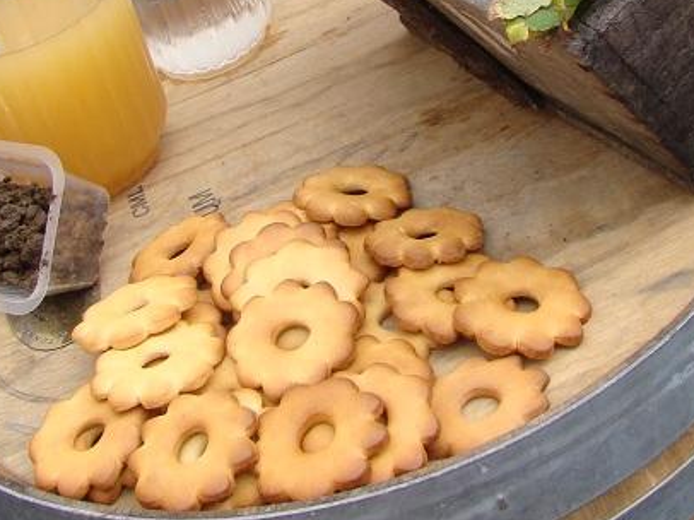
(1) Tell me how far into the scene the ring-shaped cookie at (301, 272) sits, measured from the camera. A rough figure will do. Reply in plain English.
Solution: Approximately 42 inches.
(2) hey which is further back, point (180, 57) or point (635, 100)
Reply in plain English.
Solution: Point (180, 57) is farther.
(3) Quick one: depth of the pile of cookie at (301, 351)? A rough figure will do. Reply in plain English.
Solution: Roughly 40 inches.
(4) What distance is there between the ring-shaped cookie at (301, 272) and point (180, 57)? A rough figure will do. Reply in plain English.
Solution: Roughly 12 inches.
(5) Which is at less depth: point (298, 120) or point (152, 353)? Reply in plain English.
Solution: Point (152, 353) is nearer the lens.
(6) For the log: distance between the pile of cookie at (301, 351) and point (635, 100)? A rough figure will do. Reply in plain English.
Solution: Roughly 9 inches in a straight line.
